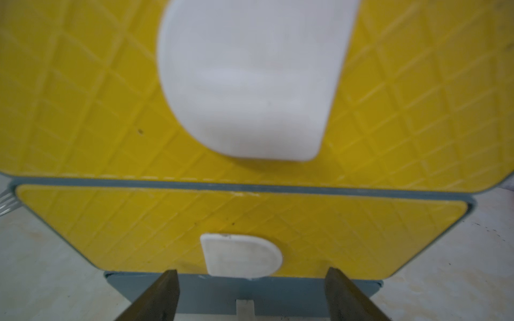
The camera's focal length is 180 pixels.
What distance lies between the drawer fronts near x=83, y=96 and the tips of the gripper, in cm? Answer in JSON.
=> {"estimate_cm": 9.7}
